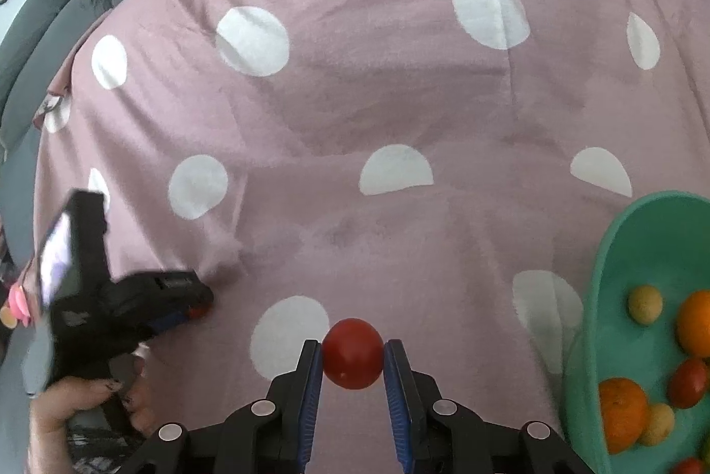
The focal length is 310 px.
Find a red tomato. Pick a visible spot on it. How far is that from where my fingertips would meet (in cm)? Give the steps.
Where the fingertips would meet: at (355, 354), depth: about 12.9 cm
Red tomato: at (353, 345), depth: about 11.6 cm
Forward = object depth - fingertip depth = 11.6 - 12.9 = -1.3 cm
Right of the fingertips: about -0.1 cm
Down from the fingertips: about -0.7 cm
Total distance = sqrt(forward^2 + right^2 + down^2) = sqrt((-1.3)^2 + (-0.1)^2 + (-0.7)^2) = 1.5 cm
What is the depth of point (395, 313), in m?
0.210
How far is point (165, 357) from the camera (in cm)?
23.2
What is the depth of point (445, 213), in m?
0.214
